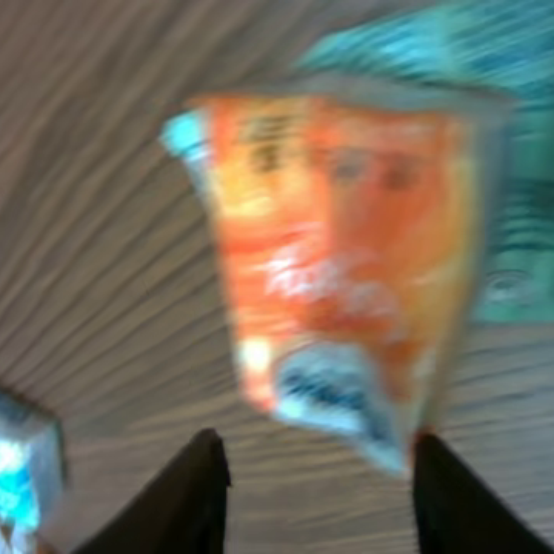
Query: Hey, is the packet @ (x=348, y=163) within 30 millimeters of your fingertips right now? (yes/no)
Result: no
